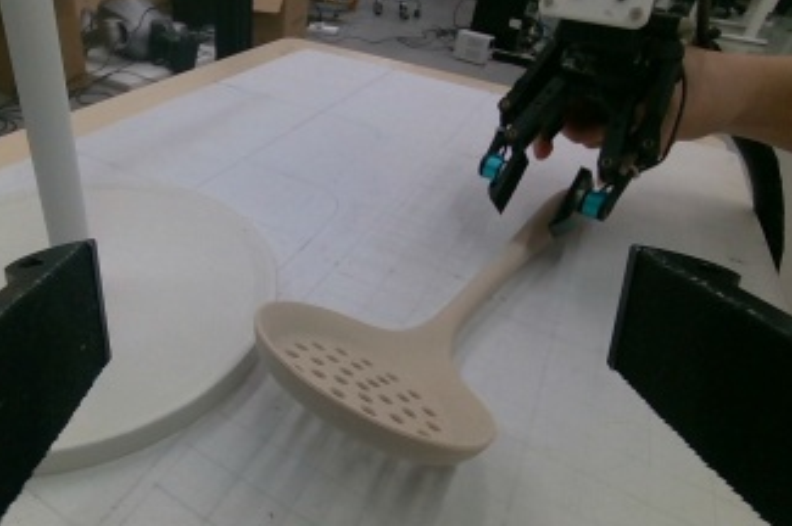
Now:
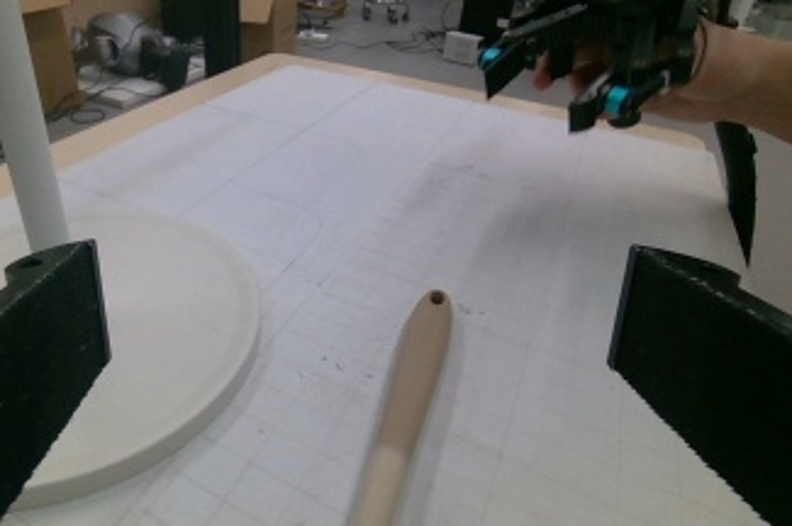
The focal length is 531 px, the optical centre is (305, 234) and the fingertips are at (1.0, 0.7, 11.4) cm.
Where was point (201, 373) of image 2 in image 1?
[215, 347]
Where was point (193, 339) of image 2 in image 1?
[208, 313]
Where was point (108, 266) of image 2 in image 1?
[121, 237]
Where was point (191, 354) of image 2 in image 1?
[205, 328]
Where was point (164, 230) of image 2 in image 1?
[178, 203]
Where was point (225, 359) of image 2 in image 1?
[240, 334]
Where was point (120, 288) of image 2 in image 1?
[134, 261]
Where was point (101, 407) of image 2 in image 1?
[112, 378]
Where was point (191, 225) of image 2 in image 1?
[206, 199]
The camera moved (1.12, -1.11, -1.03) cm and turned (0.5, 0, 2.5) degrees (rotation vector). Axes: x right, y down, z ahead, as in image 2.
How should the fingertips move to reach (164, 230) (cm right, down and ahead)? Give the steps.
In image 1: (178, 203)
Lens distortion: small
Corrected for the turn = (178, 203) rotated by (-0.5, 0, -2.5) degrees = (177, 213)
Shift in y = 213 − 230 = -17 px
Pixels from centre = 213 − 234 = -21 px
Depth = (focal length × move down − pixels from centre × move ahead) ÷ shift = (531 × (-1.11) − (-21) × (-1.03)) ÷ (-17) = (-589.41 − 21.63) ÷ (-17) = -611.04 ÷ (-17) = 35.9 cm
Right of the camera = (x − centre x) × depth ÷ focal length = (164 − 305) × 35.9 ÷ 531 = -9.5 cm
Down from the camera = (y − centre y) × depth ÷ focal length = (230 − 234) × 35.9 ÷ 531 = -0.3 cm
From the fingertips = (right, down, depth) − fingertips = (-9.5, -0.3, 35.9) − (1.0, 0.7, 11.4) = (-10.5, -1.0, 24.5) cm
Between the fingers? no
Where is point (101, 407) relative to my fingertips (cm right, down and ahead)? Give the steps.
In image 1: (112, 378)
Lens distortion: small
Corrected for the turn = (112, 378) rotated by (-0.5, 0, -2.5) degrees = (118, 391)
Shift in x = 118 − 101 = 17 px
Pixels from centre = 118 − 305 = -187 px
Depth = (focal length × move right − pixels from centre × move ahead) ÷ shift = (531 × 1.12 − (-187) × (-1.03)) ÷ 17 = (594.72 − 192.61) ÷ 17 = 402.11 ÷ 17 = 23.7 cm
Right of the camera = (x − centre x) × depth ÷ focal length = (101 − 305) × 23.7 ÷ 531 = -9.1 cm
Down from the camera = (y − centre y) × depth ÷ focal length = (407 − 234) × 23.7 ÷ 531 = 7.7 cm
From the fingertips = (right, down, depth) − fingertips = (-9.1, 7.7, 23.7) − (1.0, 0.7, 11.4) = (-10.1, 7.0, 12.3) cm
Between the fingers? no
